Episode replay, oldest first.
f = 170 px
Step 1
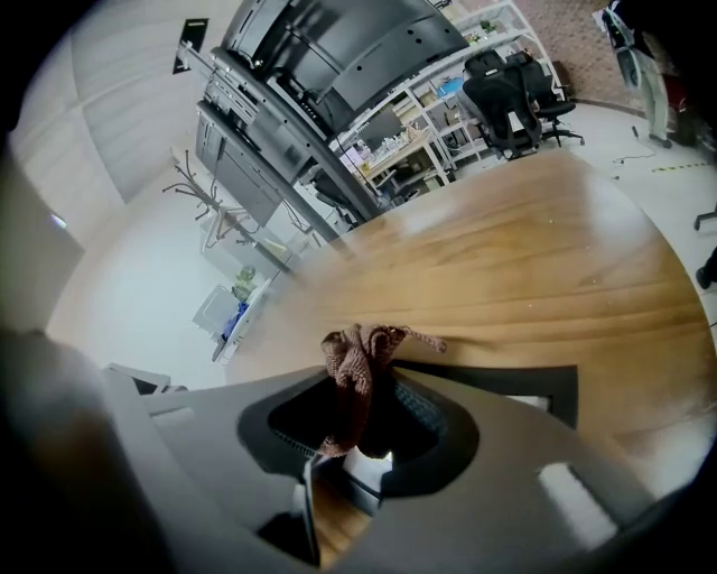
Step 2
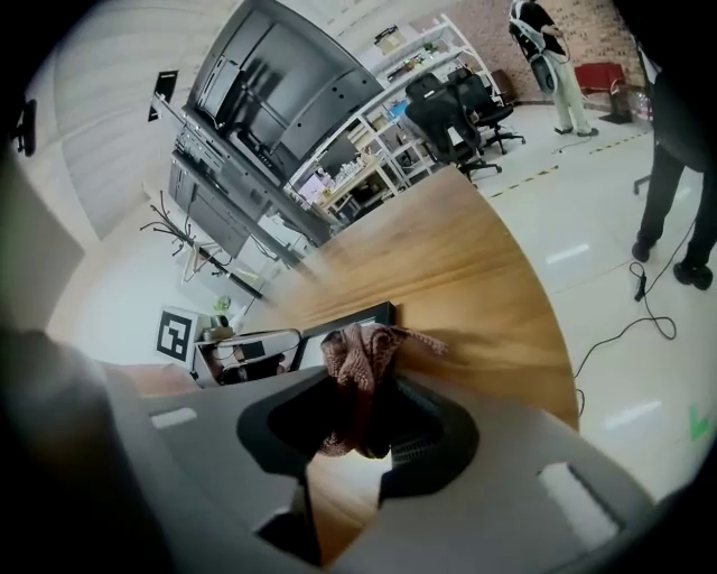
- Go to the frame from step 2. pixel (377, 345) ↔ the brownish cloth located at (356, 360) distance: 1.4 centimetres
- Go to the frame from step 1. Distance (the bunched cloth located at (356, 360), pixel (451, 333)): 8.8 centimetres
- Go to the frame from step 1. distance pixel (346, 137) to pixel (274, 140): 261.0 centimetres
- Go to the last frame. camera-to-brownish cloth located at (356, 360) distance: 8.6 centimetres
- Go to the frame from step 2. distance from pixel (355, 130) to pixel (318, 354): 322.3 centimetres
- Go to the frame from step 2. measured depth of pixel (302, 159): 47.7 centimetres
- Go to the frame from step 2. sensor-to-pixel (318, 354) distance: 20.2 centimetres
